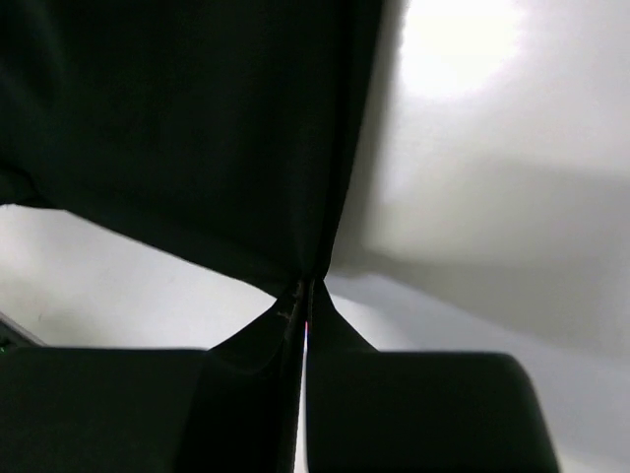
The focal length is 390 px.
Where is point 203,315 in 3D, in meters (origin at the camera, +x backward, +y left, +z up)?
(-0.234, 0.073, -0.050)

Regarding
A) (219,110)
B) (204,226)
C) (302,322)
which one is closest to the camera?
(302,322)

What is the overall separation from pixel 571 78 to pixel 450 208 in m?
0.050

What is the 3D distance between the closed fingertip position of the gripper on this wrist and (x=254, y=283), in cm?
5.2

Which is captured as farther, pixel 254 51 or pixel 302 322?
pixel 254 51

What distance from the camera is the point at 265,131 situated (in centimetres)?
15.2

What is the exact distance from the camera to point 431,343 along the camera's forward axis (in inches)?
6.20

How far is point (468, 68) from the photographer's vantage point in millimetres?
114

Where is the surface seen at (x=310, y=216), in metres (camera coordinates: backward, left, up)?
(-0.156, 0.005, 0.007)

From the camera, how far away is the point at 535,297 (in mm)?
129

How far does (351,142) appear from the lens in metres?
0.140

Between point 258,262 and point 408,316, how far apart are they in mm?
72

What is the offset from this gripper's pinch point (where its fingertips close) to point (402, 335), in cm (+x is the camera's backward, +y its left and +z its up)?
(-1.4, -3.9, -2.4)

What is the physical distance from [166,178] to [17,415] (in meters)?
0.174

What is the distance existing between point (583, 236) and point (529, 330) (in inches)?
1.52

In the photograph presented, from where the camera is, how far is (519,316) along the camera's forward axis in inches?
5.29

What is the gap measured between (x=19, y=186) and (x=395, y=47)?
226mm

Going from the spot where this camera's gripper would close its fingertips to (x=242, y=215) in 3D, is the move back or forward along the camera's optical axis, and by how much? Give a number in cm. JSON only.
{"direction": "forward", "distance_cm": 2.7}

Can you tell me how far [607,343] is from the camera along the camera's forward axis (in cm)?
12.3

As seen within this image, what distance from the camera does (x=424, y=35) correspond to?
117mm

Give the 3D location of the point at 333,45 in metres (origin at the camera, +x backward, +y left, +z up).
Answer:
(-0.126, -0.003, 0.061)

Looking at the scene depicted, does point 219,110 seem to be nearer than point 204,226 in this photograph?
Yes

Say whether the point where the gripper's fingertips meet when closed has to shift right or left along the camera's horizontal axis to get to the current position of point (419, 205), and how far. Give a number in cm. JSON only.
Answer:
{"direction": "right", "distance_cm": 4.0}

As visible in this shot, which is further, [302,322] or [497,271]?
[497,271]

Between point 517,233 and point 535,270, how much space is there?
0.014 m

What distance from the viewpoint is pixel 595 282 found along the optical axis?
11.8cm

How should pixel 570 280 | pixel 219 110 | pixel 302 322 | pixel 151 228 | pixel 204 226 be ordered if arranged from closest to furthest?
pixel 302 322 < pixel 570 280 < pixel 219 110 < pixel 204 226 < pixel 151 228
